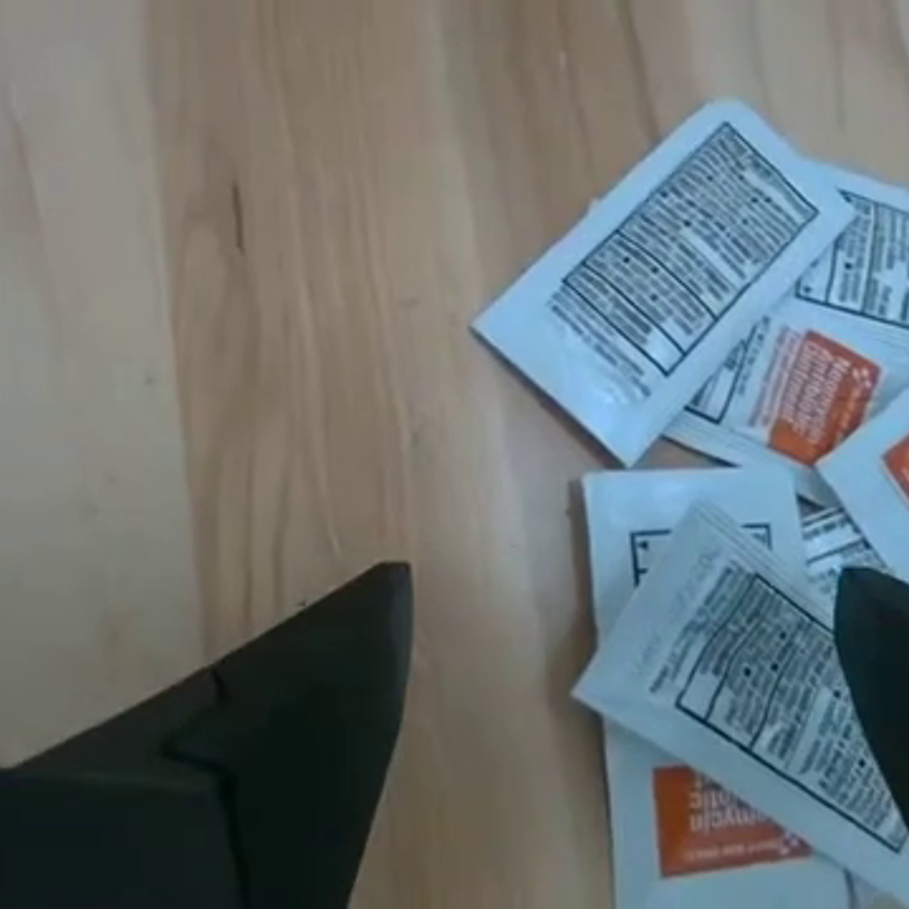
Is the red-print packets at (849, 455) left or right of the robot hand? right
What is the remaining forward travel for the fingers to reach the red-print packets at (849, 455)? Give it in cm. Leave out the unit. 2.8
